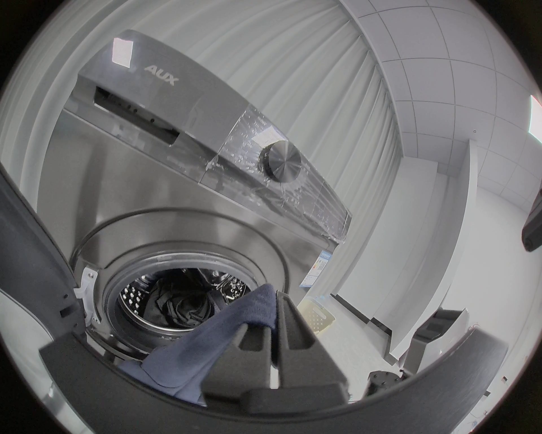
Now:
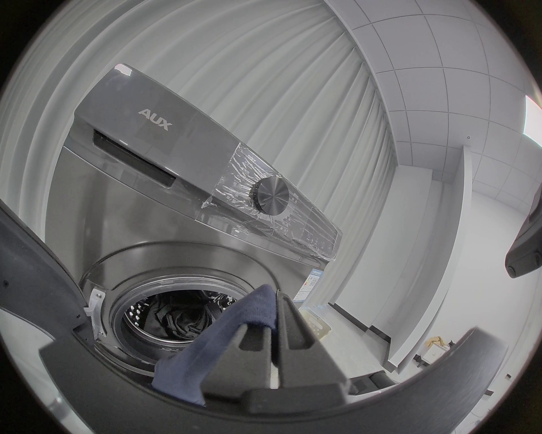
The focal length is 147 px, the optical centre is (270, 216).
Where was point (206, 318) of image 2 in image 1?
[208, 305]
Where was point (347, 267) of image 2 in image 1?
[350, 258]
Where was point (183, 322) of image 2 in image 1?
[184, 309]
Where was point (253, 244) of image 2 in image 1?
[262, 216]
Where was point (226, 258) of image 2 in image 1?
[232, 231]
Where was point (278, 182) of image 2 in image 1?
[290, 147]
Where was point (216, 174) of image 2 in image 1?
[224, 131]
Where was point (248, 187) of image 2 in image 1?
[258, 150]
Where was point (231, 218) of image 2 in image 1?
[239, 184]
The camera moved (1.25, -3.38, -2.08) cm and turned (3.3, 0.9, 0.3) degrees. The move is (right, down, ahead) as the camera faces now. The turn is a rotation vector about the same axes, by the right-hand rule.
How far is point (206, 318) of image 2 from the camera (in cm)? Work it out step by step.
Match in image 1: (208, 305)
Lens distortion: too large to triangulate
Estimated depth ≈ 41.1 cm
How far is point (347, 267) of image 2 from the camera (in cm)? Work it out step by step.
Match in image 1: (350, 258)
Lens distortion: too large to triangulate
Estimated depth ≈ 197.2 cm
